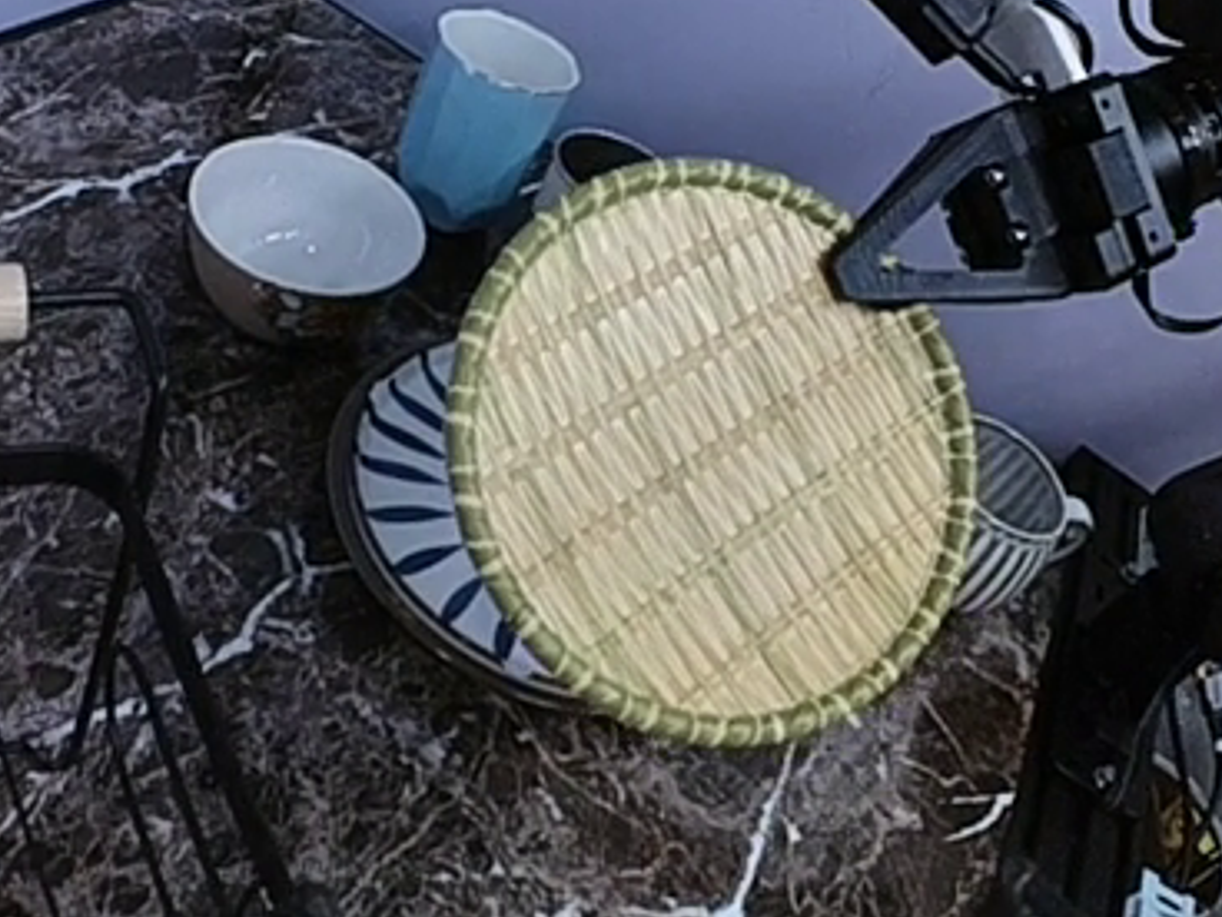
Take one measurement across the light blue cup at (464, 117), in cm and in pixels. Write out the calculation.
True size ~ 7.4 cm
Edge pixels: (415, 93), (537, 154)
Size in the image = sqrt((537 - 415)**2 + (154 - 93)**2) = 136 px
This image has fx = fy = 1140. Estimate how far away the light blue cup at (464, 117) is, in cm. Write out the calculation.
Depth = focal length * true size / size in the image = 1140 * 7.4 / 136 = 62.0 cm
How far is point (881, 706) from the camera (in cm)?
52.2
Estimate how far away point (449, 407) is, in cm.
29.8
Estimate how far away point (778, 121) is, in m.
0.78
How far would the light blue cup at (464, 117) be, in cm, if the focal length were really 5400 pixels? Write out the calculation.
Depth = focal length * true size / size in the image = 5400 * 7.4 / 136 = 293.8 cm
